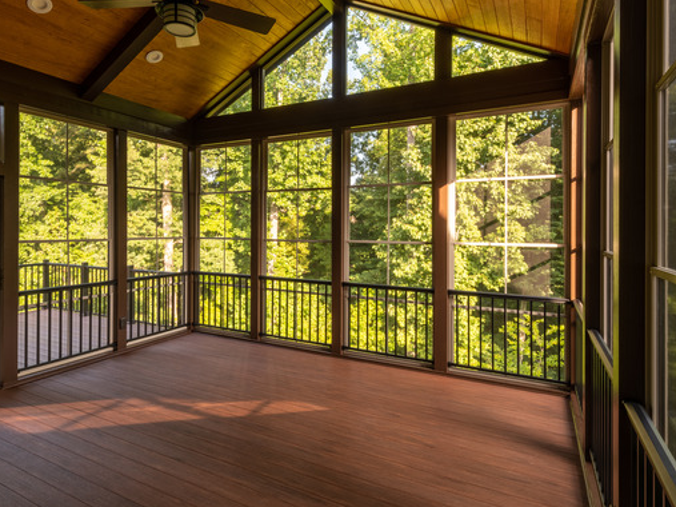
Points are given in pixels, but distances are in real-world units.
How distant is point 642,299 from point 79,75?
523 centimetres

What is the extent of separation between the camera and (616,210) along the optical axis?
1730 mm

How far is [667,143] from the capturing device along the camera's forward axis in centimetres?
151

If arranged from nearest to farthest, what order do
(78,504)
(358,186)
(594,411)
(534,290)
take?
1. (78,504)
2. (594,411)
3. (534,290)
4. (358,186)

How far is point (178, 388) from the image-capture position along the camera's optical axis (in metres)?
4.06

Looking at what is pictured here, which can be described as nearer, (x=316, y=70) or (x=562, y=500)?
(x=562, y=500)

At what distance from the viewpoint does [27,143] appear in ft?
14.2

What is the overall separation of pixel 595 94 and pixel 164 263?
5.26 m

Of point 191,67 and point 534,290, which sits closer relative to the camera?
point 534,290

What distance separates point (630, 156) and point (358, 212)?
3.97 metres

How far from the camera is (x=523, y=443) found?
3209 mm

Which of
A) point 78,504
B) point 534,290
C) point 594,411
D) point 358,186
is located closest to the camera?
point 78,504

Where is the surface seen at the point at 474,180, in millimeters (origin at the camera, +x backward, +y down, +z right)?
(-4730, -731, 1356)

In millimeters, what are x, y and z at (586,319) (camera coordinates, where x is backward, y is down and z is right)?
(-2988, 422, 1554)

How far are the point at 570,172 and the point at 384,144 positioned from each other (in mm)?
1912

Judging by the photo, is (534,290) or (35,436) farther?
(534,290)

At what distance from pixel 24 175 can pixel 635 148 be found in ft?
16.2

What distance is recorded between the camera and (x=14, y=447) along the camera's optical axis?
9.30 feet

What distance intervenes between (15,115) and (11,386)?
2556mm

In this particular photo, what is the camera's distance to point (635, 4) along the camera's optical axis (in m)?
1.70

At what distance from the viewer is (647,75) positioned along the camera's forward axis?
167 cm

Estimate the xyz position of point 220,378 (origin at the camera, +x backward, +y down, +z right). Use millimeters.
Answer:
(-4403, 1250, -1186)

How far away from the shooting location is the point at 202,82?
573 cm
